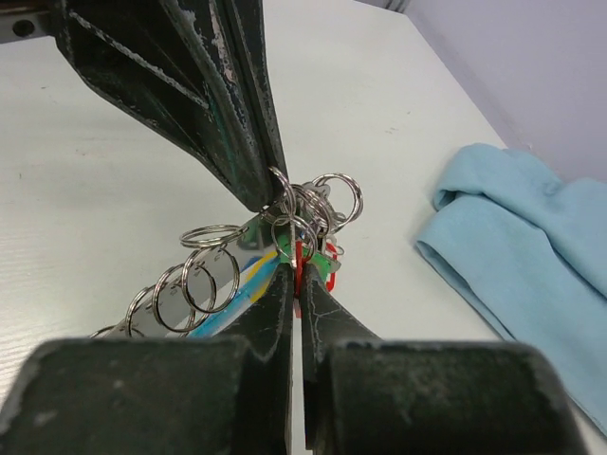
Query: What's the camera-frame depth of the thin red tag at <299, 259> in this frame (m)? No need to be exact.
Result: Around 0.14 meters
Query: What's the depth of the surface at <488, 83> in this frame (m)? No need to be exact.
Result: Around 0.63 meters
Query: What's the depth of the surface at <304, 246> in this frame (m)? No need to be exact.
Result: Around 0.14 meters
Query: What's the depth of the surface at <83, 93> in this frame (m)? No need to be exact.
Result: Around 0.31 meters
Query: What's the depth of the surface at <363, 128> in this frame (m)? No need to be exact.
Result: Around 0.45 meters
